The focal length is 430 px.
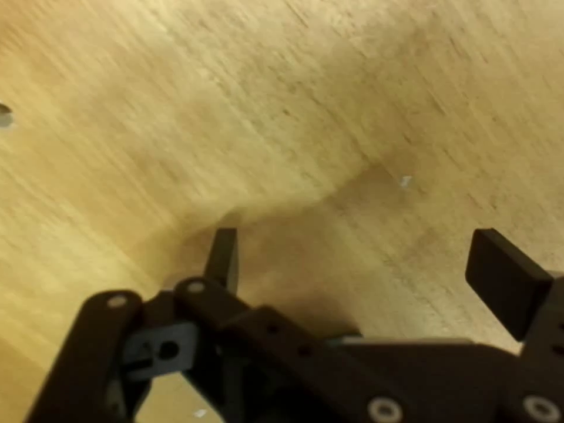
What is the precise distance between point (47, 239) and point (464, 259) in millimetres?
181

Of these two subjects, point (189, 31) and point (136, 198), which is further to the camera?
point (136, 198)

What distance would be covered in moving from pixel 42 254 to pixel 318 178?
0.126 metres

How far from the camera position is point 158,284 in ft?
0.633

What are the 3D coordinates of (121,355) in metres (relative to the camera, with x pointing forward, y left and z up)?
(0.092, 0.034, -0.031)

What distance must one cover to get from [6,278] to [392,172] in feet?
0.581

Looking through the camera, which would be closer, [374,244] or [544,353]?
[544,353]

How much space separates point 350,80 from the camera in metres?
0.162

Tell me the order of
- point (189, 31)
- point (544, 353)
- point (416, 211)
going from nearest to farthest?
point (544, 353), point (189, 31), point (416, 211)

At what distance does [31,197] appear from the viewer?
7.16 inches

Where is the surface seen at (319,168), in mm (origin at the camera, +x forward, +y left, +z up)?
(174, -15, 17)

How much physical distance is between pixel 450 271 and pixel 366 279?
3.6cm

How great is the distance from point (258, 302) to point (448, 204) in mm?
92

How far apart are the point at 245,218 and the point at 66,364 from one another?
104 millimetres

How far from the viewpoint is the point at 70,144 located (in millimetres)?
173

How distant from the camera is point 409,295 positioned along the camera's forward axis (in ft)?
0.626

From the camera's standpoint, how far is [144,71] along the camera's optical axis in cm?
16.3

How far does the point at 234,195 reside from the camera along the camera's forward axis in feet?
0.586

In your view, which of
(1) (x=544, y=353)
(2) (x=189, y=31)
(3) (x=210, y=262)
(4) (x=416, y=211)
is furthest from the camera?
(4) (x=416, y=211)

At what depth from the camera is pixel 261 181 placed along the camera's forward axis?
176 millimetres

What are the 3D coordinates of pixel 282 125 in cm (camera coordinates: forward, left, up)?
(16.8, 0.0, 3.4)

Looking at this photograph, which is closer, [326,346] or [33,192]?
[326,346]

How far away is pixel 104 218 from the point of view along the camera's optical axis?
0.604 ft
